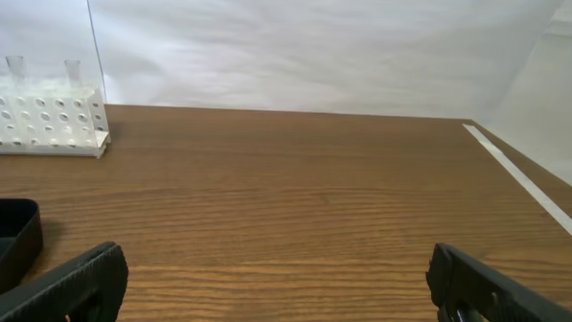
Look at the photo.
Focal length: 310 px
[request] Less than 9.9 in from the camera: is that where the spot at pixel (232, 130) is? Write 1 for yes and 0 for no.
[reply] 0
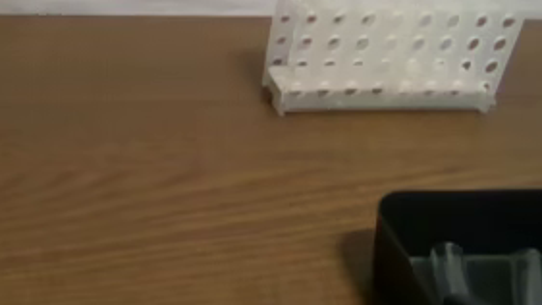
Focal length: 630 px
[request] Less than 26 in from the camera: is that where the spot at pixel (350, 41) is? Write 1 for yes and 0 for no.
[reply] 1
